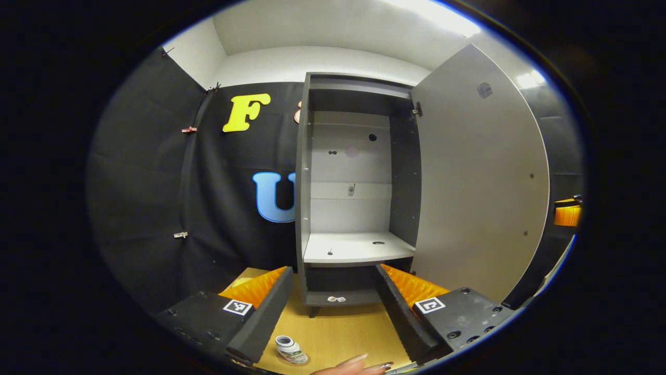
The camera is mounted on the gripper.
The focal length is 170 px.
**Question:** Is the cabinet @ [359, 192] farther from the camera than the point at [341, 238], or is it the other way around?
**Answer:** the cabinet @ [359, 192]

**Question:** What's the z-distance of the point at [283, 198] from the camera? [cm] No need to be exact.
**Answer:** around 91 centimeters

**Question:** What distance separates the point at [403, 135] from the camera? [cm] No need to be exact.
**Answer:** around 61 centimeters

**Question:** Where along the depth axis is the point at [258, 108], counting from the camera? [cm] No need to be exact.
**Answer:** around 88 centimeters

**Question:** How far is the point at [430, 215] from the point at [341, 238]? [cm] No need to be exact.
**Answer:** around 37 centimeters

